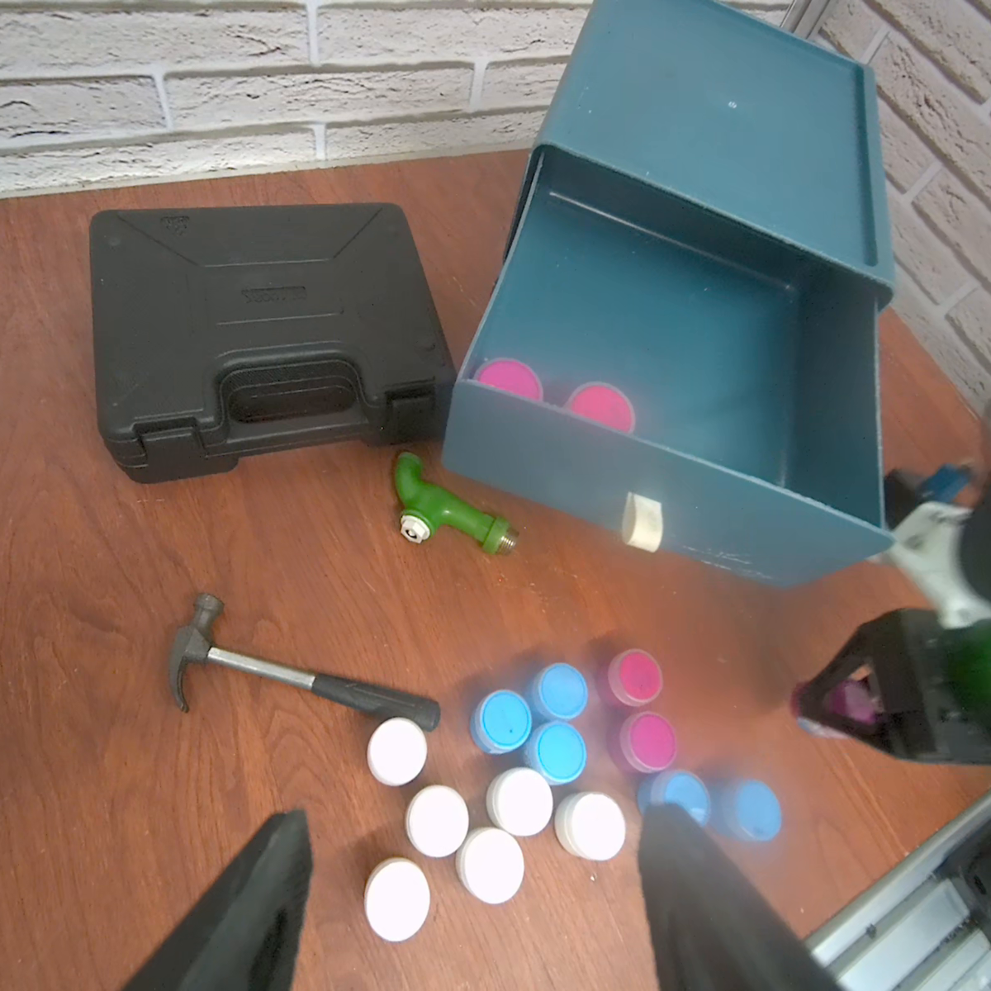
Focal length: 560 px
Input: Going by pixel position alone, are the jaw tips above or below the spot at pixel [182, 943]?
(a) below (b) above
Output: b
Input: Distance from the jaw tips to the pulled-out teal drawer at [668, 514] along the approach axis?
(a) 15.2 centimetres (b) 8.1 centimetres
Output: a
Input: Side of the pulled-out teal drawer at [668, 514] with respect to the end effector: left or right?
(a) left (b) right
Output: b
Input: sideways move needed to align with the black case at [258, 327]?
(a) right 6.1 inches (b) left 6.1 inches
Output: b
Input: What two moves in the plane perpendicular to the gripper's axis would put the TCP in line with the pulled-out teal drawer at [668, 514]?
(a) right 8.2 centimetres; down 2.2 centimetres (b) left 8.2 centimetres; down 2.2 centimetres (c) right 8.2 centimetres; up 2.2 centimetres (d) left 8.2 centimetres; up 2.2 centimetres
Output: a
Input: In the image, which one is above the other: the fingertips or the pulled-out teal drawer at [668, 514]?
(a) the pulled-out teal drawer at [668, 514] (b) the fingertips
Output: a
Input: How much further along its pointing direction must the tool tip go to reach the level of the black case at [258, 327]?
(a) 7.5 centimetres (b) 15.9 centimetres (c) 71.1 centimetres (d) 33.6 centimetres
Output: d
